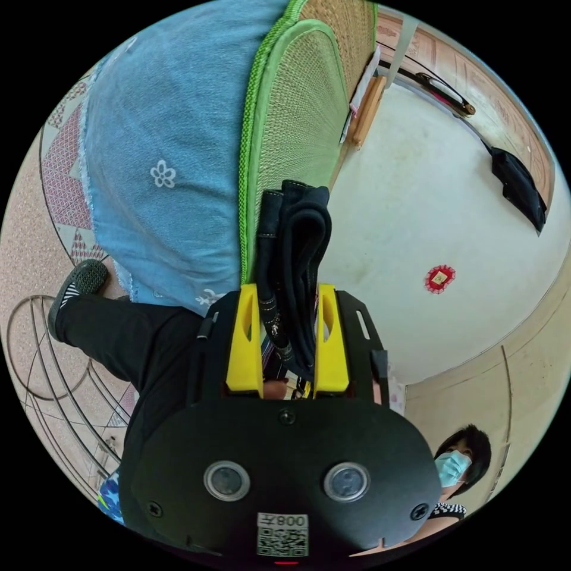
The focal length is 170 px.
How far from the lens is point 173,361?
16.79 inches

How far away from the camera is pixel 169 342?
46.8cm

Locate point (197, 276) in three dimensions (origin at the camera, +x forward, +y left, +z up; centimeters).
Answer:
(38.3, 22.9, 3.6)

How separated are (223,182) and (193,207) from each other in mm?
73

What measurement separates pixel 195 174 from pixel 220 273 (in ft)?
0.746

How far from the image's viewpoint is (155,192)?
0.209 m

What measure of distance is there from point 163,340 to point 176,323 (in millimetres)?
81

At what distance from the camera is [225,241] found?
0.312 metres

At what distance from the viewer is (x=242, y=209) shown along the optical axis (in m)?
0.256

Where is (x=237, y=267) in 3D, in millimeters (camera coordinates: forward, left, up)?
(373, 121, 55)

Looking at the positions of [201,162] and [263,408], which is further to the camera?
[201,162]

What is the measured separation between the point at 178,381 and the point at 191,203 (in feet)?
1.564

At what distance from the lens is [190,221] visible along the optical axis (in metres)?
0.264

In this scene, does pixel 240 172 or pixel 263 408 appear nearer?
pixel 263 408

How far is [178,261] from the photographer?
0.347m

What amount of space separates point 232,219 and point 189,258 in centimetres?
13.7

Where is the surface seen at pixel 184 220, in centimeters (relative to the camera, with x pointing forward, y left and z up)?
(26.0, 19.6, 13.2)

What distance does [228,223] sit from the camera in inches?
11.14

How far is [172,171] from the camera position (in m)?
0.179

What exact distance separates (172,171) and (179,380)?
0.522 metres
